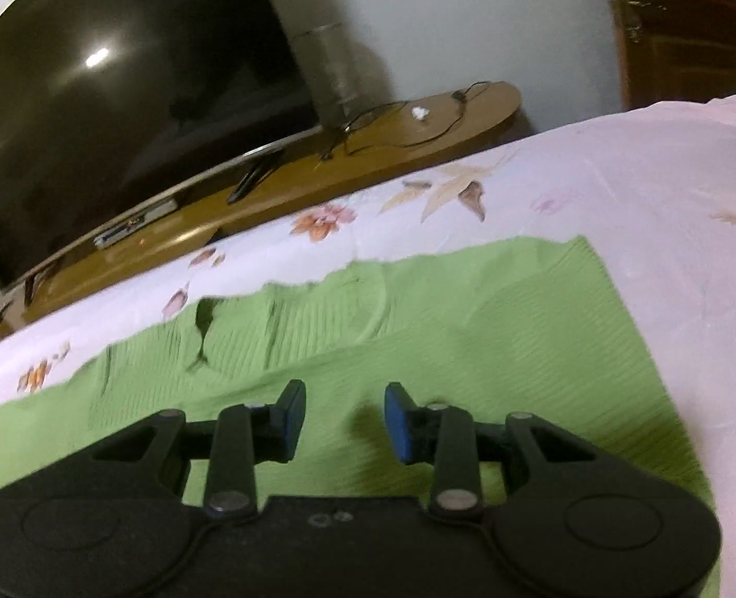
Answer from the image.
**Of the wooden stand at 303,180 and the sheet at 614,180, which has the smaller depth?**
sheet

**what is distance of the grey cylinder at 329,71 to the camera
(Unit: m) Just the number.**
0.798

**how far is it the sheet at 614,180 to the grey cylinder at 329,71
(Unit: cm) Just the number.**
72.9

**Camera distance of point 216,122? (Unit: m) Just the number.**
0.730

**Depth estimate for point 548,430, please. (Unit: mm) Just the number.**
81

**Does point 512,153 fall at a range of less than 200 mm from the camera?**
no

